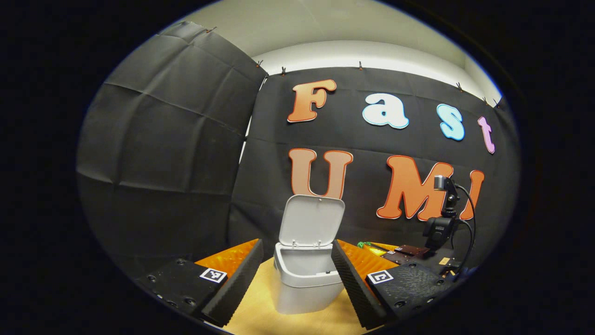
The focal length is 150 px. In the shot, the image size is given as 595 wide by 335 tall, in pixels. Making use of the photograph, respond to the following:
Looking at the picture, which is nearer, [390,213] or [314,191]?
[390,213]

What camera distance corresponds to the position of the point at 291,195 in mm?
801

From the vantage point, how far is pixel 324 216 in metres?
0.47

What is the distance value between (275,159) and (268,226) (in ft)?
1.45

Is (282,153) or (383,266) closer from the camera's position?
(383,266)

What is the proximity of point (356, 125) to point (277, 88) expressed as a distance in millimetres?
666

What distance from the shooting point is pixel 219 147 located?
0.69 metres

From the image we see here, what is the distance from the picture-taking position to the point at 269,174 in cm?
82.3

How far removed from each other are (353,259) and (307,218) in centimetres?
37.3

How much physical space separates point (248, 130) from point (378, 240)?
40.48 inches

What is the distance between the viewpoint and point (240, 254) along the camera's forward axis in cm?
10.4

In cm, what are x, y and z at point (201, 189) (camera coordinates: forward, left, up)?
(60.1, 46.3, -10.5)

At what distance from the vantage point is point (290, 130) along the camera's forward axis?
850 mm

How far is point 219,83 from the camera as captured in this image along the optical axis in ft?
1.94

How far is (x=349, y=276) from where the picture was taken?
0.07 meters

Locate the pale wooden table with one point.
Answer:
(260,302)

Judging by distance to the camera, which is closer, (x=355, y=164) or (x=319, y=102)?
(x=355, y=164)

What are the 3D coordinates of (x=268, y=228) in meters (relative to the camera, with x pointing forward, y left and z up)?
(0.804, 0.169, -0.390)
